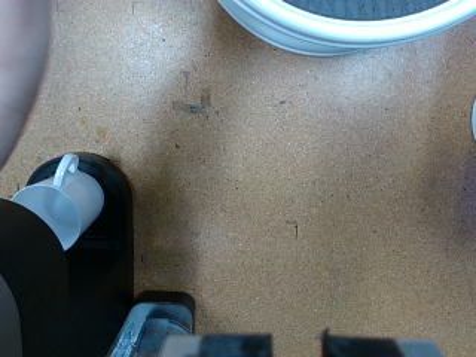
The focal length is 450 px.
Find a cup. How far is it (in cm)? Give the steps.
Pixel: (67, 200)
Endpoints: (47, 180), (90, 224)
Span in pixels = sqrt((90 - 47)^2 + (224 - 180)^2) = 62 px
Physical span: about 6.2 cm
Distance = focal length * physical span / span in pixels = 450 * 6.2 / 62 = 45.0 cm
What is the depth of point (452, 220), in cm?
55.4
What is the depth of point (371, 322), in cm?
58.6
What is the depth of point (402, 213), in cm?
55.2
